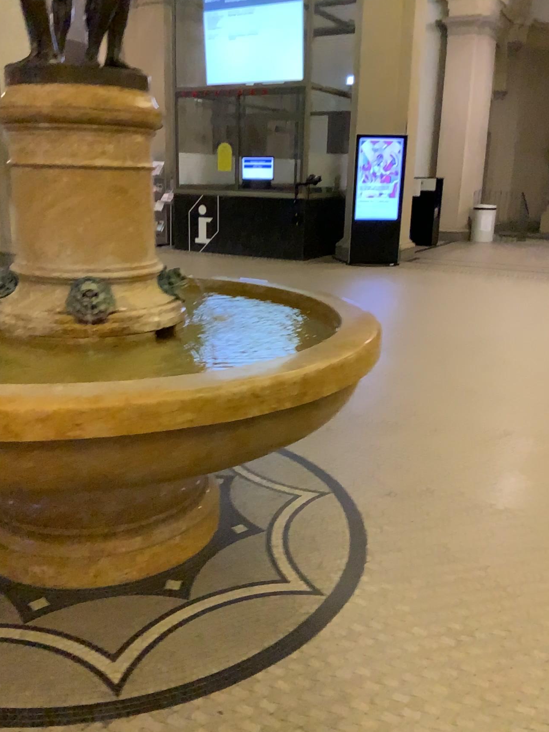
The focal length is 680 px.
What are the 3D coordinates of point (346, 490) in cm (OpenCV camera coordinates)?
(29, 51, 281)

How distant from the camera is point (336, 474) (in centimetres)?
295

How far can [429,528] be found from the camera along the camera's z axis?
2.52m

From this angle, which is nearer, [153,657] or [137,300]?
[153,657]

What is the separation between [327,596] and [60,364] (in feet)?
3.50

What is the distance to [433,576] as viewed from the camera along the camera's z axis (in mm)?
2223

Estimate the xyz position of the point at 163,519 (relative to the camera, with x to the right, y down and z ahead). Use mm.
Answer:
(-366, 502, 2242)

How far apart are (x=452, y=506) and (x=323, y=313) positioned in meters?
0.92

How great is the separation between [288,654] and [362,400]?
7.08ft

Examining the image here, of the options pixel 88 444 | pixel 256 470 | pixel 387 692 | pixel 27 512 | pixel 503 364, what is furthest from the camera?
pixel 503 364

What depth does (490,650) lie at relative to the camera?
1.89 m

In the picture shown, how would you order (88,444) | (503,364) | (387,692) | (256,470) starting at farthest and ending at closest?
(503,364) > (256,470) > (387,692) > (88,444)

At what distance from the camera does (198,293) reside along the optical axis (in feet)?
8.31

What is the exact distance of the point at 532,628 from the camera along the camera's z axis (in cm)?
200

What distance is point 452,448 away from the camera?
3.25m

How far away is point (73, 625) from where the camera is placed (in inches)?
75.7

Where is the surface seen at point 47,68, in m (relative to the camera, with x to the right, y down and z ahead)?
(-0.67, -0.88, 1.98)

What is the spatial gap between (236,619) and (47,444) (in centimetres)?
86

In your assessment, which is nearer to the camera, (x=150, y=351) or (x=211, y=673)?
(x=211, y=673)

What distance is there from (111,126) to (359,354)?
0.99m

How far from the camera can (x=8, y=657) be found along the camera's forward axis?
1.78 meters

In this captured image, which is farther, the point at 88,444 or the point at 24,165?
the point at 24,165

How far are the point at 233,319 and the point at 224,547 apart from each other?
2.61 feet
